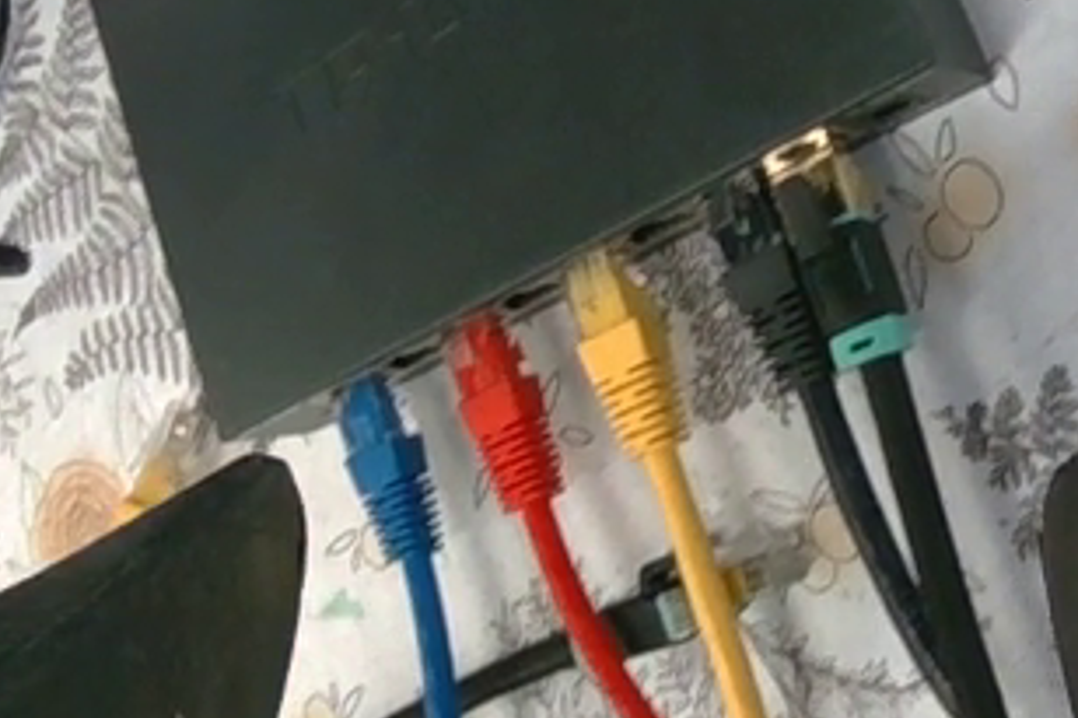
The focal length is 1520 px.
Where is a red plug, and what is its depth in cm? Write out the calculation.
Pixel: (505, 418)
Edges: (481, 317), (529, 511)
Apparent span = sqrt((529 - 481)^2 + (511 - 317)^2) = 200 px
True span ≈ 3.5 cm
Depth = focal length * true span / apparent span = 1520 * 3.5 / 200 = 26.6 cm
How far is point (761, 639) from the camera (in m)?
0.260
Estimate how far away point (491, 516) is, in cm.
29.0
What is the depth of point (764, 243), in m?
0.238
